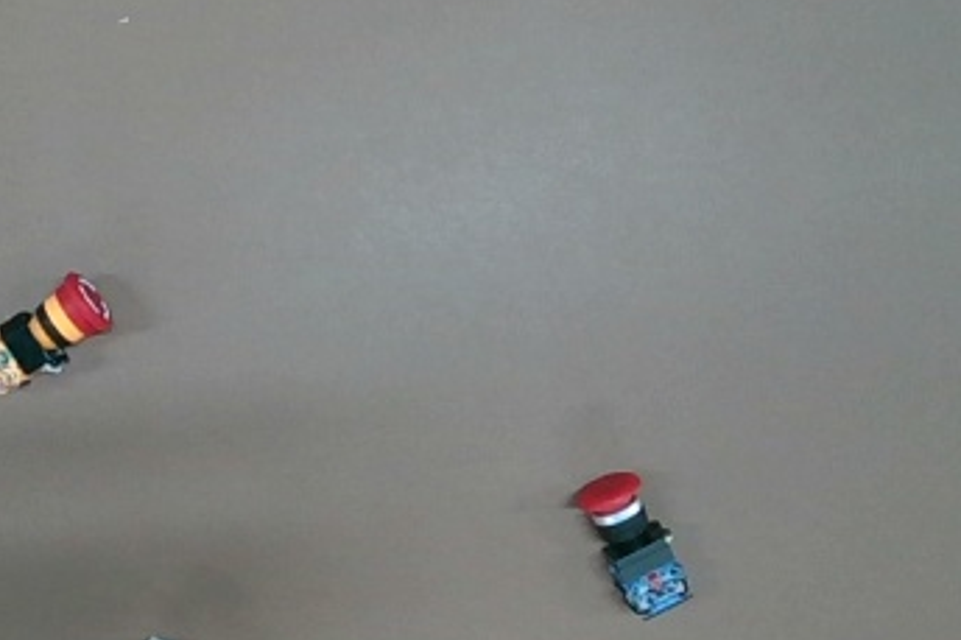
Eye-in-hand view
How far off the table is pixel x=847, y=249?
0.000 m.
